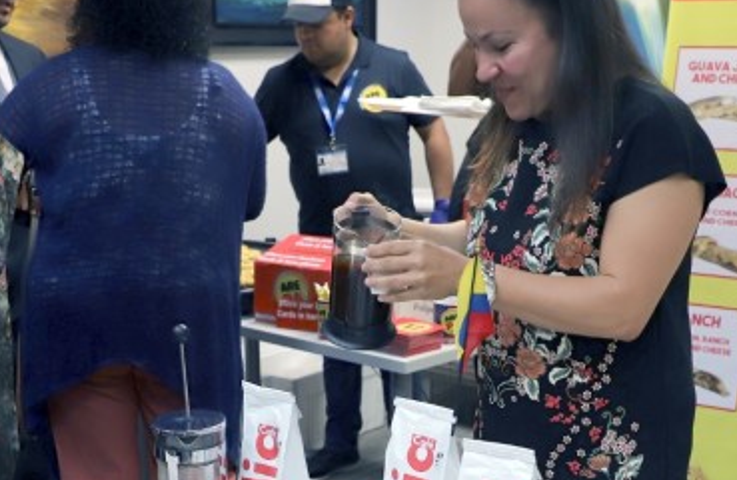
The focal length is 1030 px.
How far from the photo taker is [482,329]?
4.55 ft

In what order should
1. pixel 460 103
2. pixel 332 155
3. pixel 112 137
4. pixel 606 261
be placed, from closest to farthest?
pixel 606 261, pixel 112 137, pixel 460 103, pixel 332 155

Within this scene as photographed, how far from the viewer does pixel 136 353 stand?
6.24 feet

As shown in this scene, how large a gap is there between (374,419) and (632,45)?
2783 mm

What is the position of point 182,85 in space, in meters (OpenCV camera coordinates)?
(-0.34, -0.28, 1.87)

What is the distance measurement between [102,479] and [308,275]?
2.52 ft

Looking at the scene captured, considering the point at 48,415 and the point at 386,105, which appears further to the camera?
the point at 386,105

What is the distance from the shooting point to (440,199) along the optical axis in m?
3.47

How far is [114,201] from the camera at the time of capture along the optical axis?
183cm

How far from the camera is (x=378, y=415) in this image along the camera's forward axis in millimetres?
3973

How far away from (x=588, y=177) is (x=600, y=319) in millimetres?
183

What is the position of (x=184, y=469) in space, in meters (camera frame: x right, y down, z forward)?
(-0.22, 0.27, 1.23)

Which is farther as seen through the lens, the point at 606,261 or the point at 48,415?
the point at 48,415

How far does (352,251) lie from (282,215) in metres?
2.01

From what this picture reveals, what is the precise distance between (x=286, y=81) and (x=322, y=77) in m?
0.12

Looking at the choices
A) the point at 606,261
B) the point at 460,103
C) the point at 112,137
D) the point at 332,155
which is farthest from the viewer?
the point at 332,155

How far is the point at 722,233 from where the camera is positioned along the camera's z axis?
2.70 m

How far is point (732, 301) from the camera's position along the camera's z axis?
2.70 metres

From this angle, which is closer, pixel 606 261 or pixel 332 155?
pixel 606 261

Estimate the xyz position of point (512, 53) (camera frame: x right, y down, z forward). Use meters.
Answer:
(0.18, -0.24, 1.32)

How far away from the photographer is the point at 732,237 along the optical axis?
269 centimetres

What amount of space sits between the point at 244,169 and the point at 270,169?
7.08 feet

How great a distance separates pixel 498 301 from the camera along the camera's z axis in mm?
1283
